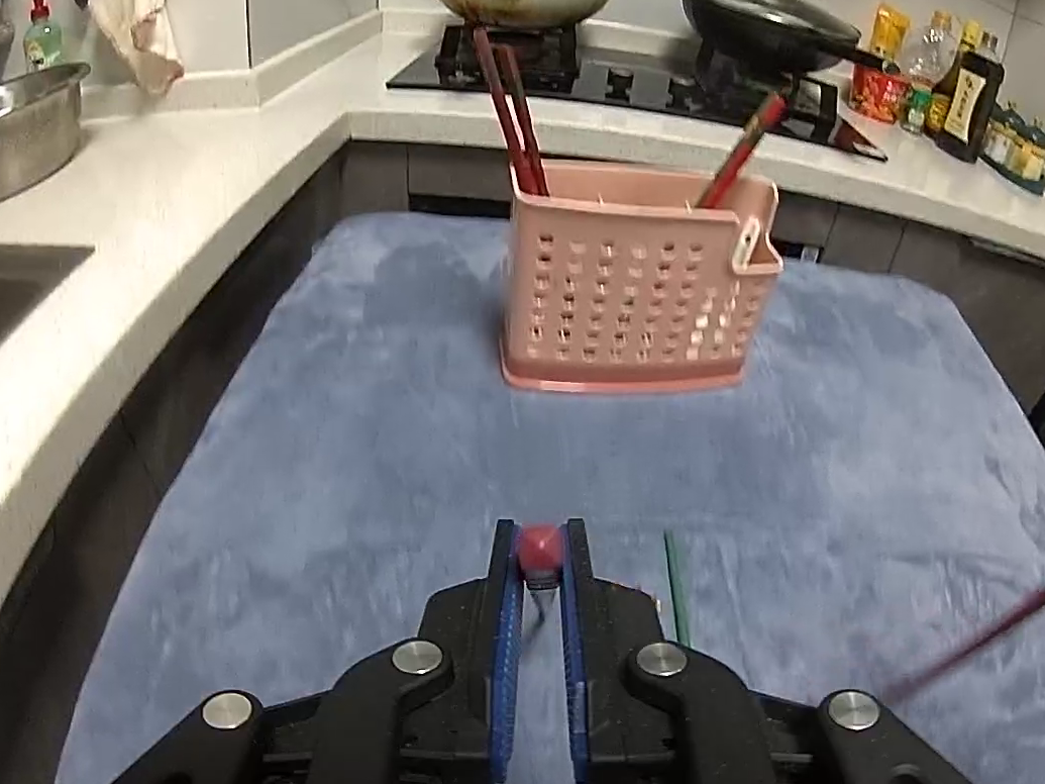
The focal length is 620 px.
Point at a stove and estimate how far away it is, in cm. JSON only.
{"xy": [726, 81], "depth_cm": 93.5}
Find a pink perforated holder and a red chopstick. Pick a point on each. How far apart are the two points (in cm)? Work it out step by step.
Pink perforated holder: pixel (636, 291), depth ~ 39.3 cm
Red chopstick: pixel (770, 113), depth ~ 35.8 cm
Gap across the image ~ 14.5 cm
Depth gap = 39.3 - 35.8 = 3.5 cm
Distance = sqrt(gap across the image**2 + depth gap**2) = sqrt(14.5**2 + 3.5**2) = 14.9 cm
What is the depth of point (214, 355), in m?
0.51
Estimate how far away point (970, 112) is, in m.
0.90
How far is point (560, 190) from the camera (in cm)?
40.3
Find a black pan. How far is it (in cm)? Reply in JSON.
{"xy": [776, 31], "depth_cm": 79.8}
